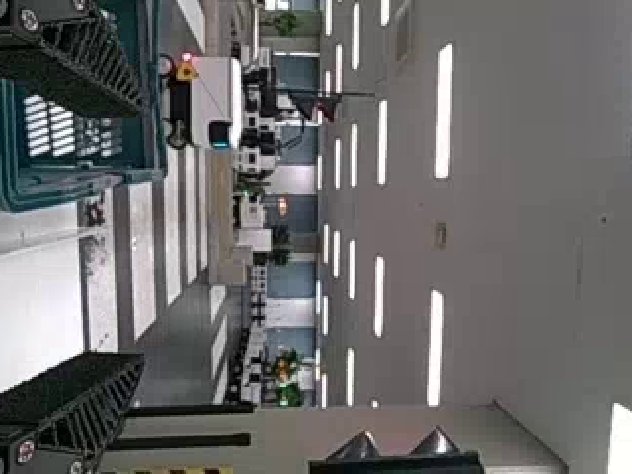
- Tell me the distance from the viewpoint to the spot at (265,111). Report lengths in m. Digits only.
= 9.47
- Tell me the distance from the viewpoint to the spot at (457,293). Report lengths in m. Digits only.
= 3.96
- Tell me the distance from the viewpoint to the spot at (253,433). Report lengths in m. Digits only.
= 2.78
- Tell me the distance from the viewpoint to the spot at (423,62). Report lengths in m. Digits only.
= 4.88
